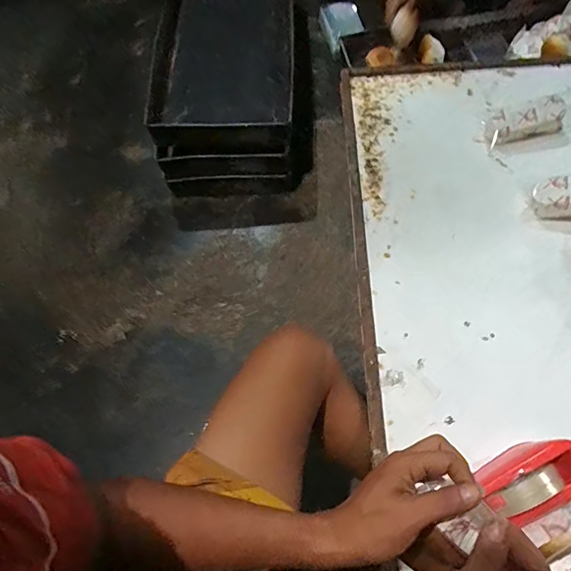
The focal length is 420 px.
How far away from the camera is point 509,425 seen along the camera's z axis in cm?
60.2

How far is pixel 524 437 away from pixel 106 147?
1.14m

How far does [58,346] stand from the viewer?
3.682ft

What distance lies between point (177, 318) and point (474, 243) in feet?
2.36

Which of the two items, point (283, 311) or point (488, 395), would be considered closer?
point (488, 395)

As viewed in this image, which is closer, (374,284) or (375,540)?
(375,540)

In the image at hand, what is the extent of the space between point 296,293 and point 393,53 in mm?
729

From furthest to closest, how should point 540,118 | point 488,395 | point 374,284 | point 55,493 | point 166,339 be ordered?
point 166,339
point 540,118
point 374,284
point 488,395
point 55,493

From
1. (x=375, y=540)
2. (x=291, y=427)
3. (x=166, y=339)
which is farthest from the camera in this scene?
(x=166, y=339)

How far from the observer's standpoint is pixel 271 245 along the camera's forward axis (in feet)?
3.86

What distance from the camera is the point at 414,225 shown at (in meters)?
0.79

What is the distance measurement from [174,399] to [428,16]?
134.3cm

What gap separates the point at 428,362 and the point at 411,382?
0.145 ft

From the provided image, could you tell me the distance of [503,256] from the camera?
0.74 metres

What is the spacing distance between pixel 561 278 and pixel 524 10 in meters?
1.05

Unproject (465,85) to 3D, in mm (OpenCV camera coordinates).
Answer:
(405, -448, 947)

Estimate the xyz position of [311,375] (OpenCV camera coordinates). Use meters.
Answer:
(0.034, 0.121, 0.550)

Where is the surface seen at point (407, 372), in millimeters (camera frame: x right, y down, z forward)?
(194, 139, 650)

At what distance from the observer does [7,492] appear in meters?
0.28

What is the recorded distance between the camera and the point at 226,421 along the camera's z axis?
54.1cm

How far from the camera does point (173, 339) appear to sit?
1058 mm

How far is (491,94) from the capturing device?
3.031ft

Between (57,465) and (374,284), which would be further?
(374,284)
